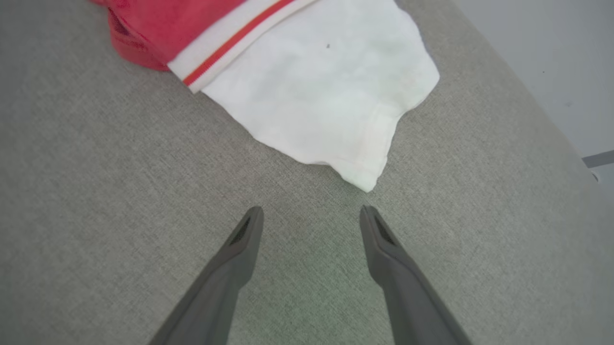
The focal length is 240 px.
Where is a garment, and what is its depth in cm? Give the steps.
Pixel: (324, 82)
Endpoints: (264, 33), (401, 116)
Size in the image = sqrt((401 - 264)^2 + (116 - 33)^2) = 160 px
Actual size ≈ 9.7 cm
Depth = focal length * actual size / size in the image = 240 * 9.7 / 160 = 14.6 cm
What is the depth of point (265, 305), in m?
0.137
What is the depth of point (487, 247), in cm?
18.1
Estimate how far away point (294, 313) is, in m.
0.139
